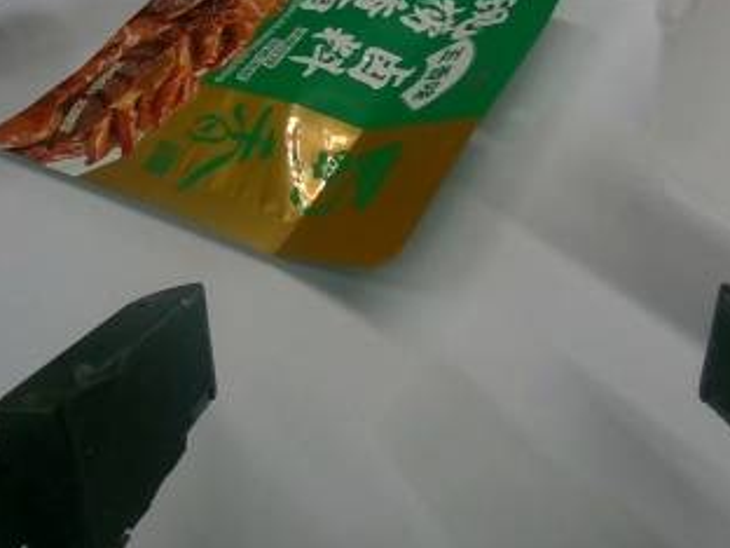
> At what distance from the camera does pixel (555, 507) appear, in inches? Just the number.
4.4
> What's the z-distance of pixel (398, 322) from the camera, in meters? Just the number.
0.147
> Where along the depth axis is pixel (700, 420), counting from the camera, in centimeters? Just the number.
11.2
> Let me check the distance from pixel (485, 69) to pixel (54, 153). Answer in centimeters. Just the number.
18.7
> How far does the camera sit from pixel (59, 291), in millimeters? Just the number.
190
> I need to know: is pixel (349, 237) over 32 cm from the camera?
No.
